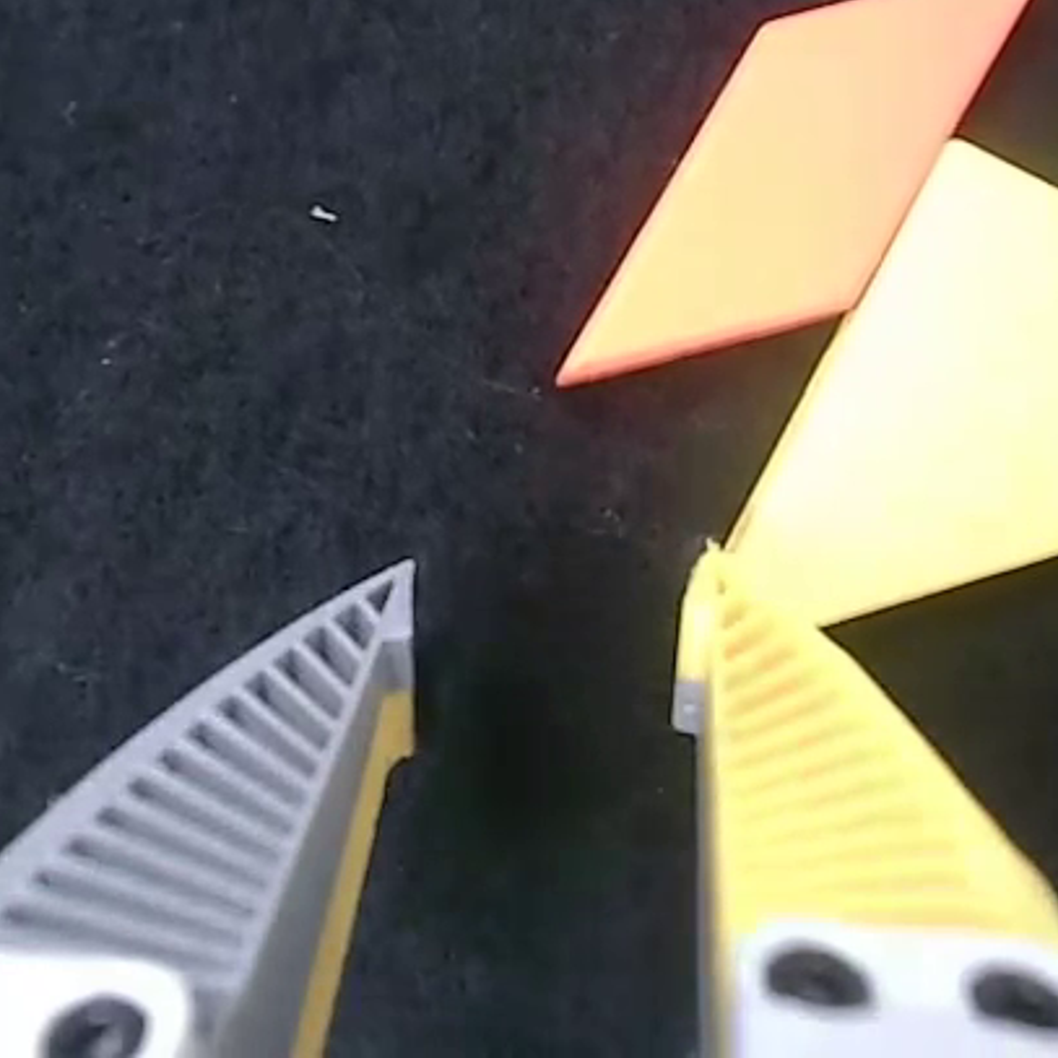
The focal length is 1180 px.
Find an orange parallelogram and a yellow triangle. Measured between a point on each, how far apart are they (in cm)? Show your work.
Orange parallelogram: pixel (775, 219), depth ~ 13.8 cm
Yellow triangle: pixel (1041, 388), depth ~ 13.4 cm
Gap in the image plane ~ 3.5 cm
Depth gap = 13.8 - 13.4 = 0.4 cm
Distance = sqrt(gap in the image plane**2 + depth gap**2) = sqrt(3.5**2 + 0.4**2) = 3.5 cm
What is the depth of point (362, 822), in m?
0.106
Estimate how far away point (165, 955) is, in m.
0.078
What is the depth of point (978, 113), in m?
0.144
